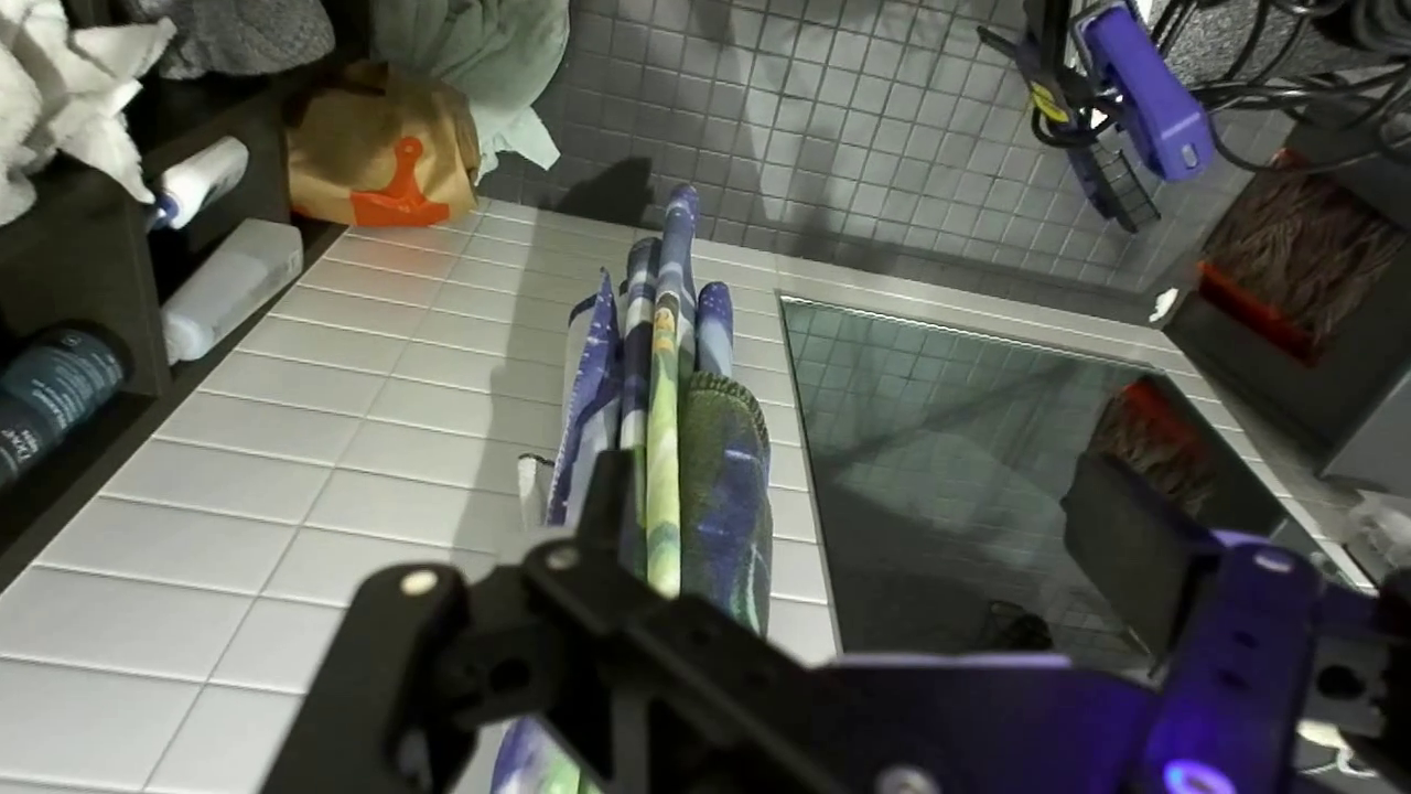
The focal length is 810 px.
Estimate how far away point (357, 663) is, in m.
0.09
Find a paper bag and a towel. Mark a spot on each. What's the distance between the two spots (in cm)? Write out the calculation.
Paper bag: at (384, 150), depth: about 94.9 cm
Towel: at (728, 536), depth: about 55.9 cm
Gap across the image: about 55.1 cm
Depth gap = 94.9 - 55.9 = 39.0 cm
Straight-line distance = sqrt(gap across the image^2 + depth gap^2) = sqrt(55.1^2 + 39.0^2) = 67.5 cm
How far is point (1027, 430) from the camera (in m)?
1.60
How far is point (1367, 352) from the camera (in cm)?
106.7
